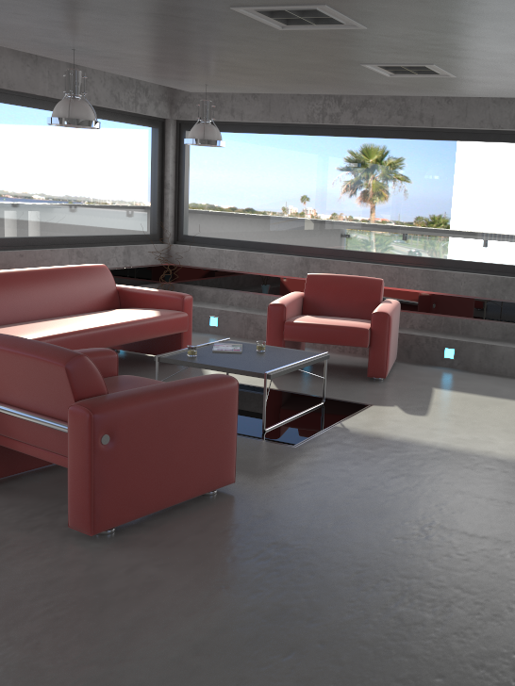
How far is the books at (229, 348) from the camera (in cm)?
675.2
